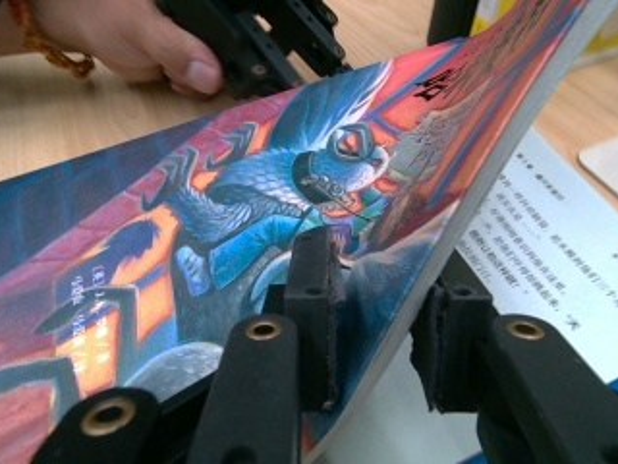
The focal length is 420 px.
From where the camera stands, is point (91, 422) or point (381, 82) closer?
point (91, 422)

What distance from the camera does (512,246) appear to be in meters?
0.202

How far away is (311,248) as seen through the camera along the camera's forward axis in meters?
0.088

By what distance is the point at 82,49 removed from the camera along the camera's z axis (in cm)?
26.0

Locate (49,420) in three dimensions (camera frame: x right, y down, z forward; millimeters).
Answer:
(-56, 41, 94)

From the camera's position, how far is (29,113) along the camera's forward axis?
287 mm

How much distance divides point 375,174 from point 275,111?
0.219 ft

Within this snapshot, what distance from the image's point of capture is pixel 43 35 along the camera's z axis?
26.7 cm

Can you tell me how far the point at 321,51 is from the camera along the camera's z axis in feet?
0.794

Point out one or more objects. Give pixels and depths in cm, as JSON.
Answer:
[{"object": "printed page", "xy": [562, 240], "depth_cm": 20.2}]

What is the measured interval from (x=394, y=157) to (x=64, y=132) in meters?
0.235

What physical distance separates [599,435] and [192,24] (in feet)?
0.746

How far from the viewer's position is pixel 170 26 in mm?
219

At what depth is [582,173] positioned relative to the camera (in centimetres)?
23.0

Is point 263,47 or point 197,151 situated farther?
point 263,47

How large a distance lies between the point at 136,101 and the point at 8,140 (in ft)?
0.259

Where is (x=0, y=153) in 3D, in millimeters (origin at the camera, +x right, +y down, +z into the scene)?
(-185, -47, 262)

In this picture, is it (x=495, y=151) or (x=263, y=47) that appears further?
(x=263, y=47)
